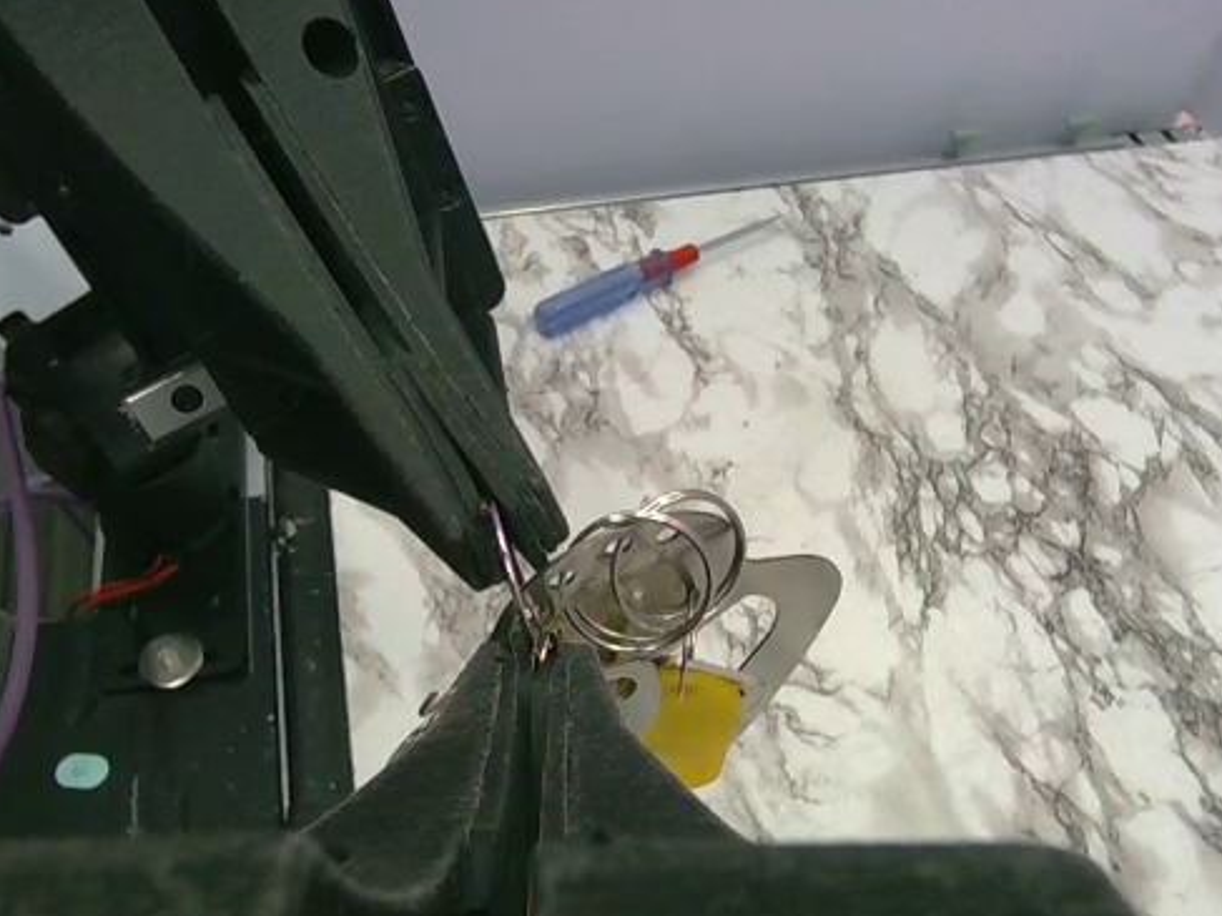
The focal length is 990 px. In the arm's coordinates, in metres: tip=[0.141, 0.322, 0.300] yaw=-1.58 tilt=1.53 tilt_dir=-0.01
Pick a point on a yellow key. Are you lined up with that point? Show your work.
Yellow key: at (693, 731)
Where the gripper would land if lowered vertically: (548, 668)
Offset right in the image ≈ 0.024 m
Offset up in the image ≈ -0.001 m
Image right, in the arm's axes = (cos(yaw), sin(yaw)) = (cos(-1.58), sin(-1.58)) = (-0.009, -1.000)
Image up, in the arm's axes = (-sin(yaw), cos(yaw)) = (1.000, -0.009)
Move = offset right × image right + offset up × image up = 0.024 × (-0.009, -1.000) + (-0.001) × (1.000, -0.009) = (-0.001, -0.024) m
New position = tip + move = (0.141, 0.322) + (-0.001, -0.024) = (0.140, 0.298) m
Length of the move = √((-0.001)² + (-0.024)²) = 0.024 m
Lined up (within 0.02 m)? 0.024 ≥ 0.02, so no
